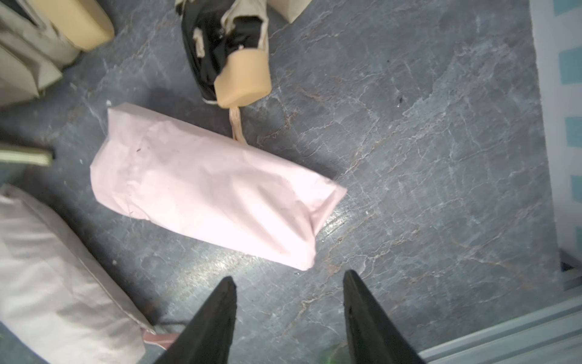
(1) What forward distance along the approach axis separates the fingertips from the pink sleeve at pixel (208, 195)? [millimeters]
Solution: Around 78 millimeters to go.
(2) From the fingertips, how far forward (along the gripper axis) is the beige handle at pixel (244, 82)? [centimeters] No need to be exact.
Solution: 8 centimeters or so.
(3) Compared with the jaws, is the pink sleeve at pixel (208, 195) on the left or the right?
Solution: Left, judging by the image.
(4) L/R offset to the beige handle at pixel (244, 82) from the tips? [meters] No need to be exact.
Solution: 0.03 meters to the left to line up with the beige handle at pixel (244, 82).
